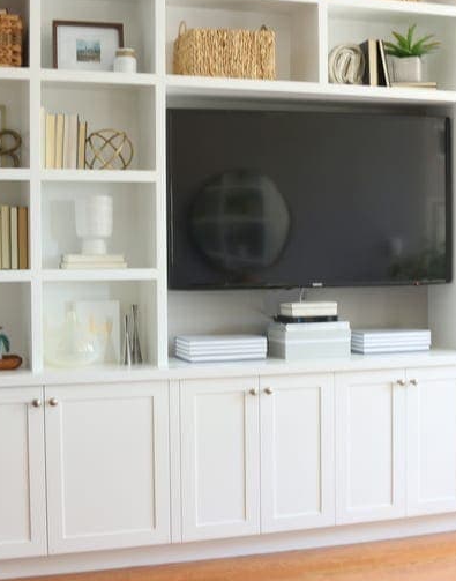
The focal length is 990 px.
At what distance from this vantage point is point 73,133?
157 inches

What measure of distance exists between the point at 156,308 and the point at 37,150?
2.57ft

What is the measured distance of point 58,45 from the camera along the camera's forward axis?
159 inches

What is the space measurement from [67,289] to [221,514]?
3.73 feet

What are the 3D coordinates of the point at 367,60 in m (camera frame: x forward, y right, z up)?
(4.33, 0.62, 1.02)

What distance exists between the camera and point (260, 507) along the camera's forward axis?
13.4 feet

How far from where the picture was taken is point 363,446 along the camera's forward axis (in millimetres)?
4224

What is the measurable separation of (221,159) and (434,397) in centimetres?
140

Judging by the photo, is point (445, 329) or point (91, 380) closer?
point (91, 380)

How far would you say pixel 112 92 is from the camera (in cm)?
425

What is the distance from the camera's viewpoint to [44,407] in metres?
3.82

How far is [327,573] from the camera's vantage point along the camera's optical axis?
3910 mm

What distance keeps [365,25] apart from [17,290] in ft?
6.65

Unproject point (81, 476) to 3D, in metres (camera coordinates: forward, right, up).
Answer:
(3.87, -0.56, -0.72)

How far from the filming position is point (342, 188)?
4.40 m

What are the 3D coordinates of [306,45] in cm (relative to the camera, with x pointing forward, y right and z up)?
(433, 35, 108)

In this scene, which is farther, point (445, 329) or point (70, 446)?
point (445, 329)

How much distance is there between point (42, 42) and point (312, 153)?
1.25 m

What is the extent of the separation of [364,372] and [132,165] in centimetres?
134

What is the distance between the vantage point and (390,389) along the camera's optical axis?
4.26 meters

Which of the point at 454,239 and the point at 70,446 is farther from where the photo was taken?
the point at 454,239
